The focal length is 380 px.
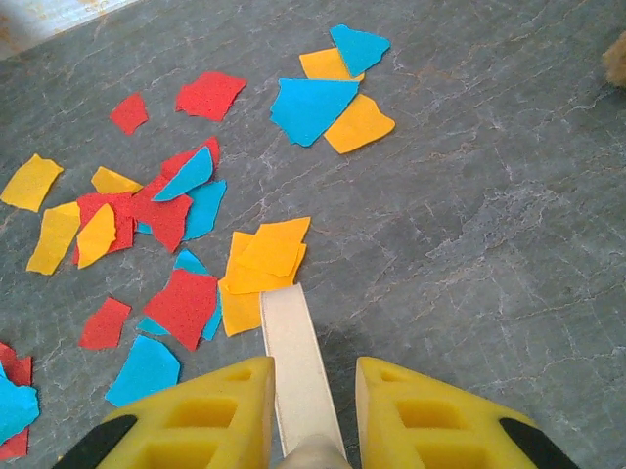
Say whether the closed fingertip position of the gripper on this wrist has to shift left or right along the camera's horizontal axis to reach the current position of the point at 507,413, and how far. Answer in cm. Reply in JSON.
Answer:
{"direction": "right", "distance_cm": 3.3}

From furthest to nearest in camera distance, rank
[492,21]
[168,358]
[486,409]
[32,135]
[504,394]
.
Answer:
[32,135] > [492,21] > [168,358] > [504,394] > [486,409]

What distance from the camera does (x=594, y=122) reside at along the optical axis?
270 millimetres

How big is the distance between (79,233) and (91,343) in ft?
0.363

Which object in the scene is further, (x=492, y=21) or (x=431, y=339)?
(x=492, y=21)

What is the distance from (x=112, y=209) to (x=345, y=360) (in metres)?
0.258

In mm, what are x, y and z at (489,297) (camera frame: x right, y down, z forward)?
(112, 43, 247)

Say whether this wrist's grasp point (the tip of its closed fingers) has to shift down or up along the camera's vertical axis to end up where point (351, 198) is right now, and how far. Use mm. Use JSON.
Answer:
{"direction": "up", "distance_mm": 61}

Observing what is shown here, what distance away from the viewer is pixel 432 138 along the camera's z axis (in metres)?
0.300

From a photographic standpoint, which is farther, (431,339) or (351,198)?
(351,198)

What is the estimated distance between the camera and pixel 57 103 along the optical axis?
0.452 meters

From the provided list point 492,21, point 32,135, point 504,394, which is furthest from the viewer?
point 32,135

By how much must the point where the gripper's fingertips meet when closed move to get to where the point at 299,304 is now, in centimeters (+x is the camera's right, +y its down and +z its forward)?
(-0.8, -0.2, 8.2)

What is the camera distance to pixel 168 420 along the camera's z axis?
66mm

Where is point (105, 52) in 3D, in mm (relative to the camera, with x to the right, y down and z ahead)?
(-260, -220, 464)

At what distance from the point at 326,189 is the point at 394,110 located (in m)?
0.088

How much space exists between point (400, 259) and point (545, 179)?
0.115m

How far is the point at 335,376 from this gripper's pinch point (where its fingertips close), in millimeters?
173

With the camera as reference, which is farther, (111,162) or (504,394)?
(111,162)

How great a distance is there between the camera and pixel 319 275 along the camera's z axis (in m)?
0.284

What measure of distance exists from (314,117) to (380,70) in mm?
73

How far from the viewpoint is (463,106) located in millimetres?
303

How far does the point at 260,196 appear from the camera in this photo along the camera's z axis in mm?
323

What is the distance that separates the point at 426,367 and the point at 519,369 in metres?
0.054

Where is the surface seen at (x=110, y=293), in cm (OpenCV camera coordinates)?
(-17.9, 5.4, 32.9)

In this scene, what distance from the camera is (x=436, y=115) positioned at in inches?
12.05

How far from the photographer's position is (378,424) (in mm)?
66
